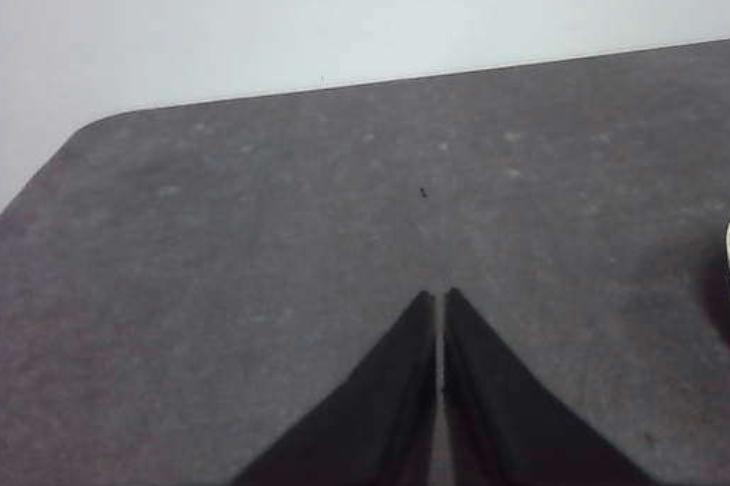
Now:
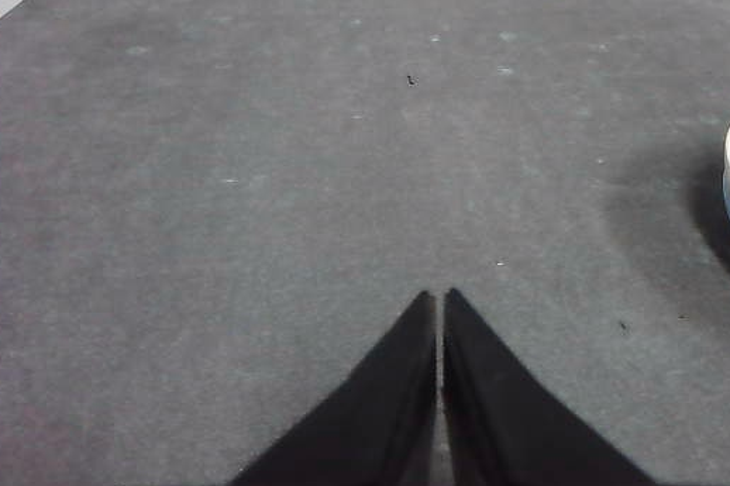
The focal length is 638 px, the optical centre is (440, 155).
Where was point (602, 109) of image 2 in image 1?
[609, 204]
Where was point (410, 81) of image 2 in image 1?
[424, 193]
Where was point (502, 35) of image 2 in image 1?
[507, 136]
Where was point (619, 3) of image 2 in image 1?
[617, 90]
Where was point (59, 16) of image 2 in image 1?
[94, 162]
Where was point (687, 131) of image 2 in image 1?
[694, 220]
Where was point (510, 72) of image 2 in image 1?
[518, 174]
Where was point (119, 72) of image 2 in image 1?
[151, 215]
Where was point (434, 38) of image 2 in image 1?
[443, 146]
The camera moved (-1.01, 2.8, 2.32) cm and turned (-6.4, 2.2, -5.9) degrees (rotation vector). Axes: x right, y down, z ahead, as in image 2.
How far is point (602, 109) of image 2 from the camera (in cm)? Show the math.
Same point in image 1: (609, 204)
Lens distortion: small
Without the rotation = (609, 204) rotated by (6.4, -2.2, 5.9) degrees = (580, 148)
Parallax in y = 148 - 109 = 39 px
Pixels from centre = 148 - 155 = -7 px
Depth = (focal length × move down - pixels from centre × move ahead) / parallax = (638 × 2.8 - (-7) × 2.32) / 39 = (1786.4 - (-16.24)) / 39 = 1802.64 / 39 = 46.2 cm
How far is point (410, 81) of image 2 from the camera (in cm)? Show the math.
Same point in image 1: (424, 193)
Lens distortion: small
Without the rotation = (424, 193) rotated by (6.4, -2.2, 5.9) degrees = (399, 119)
Parallax in y = 119 - 81 = 38 px
Pixels from centre = 119 - 155 = -36 px
Depth = (focal length × move down - pixels from centre × move ahead) / parallax = (638 × 2.8 - (-36) × 2.32) / 38 = (1786.4 - (-83.52)) / 38 = 1869.92 / 38 = 49.2 cm
